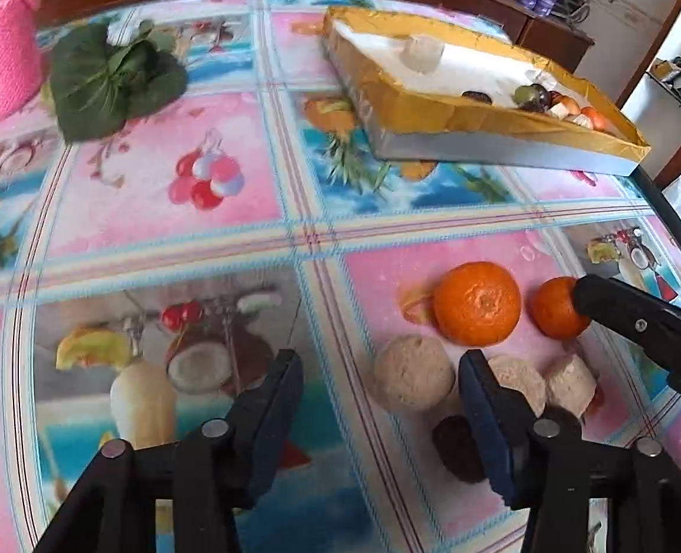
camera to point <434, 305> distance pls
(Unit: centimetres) Close to 14.3 cm.
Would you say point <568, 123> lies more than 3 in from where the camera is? yes
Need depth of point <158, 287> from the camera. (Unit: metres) It's about 0.138 m away.
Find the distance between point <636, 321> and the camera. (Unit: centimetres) Its depth is about 10.3 cm.
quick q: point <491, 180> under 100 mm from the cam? no
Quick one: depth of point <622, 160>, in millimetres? Roughly 245 mm from the viewpoint.
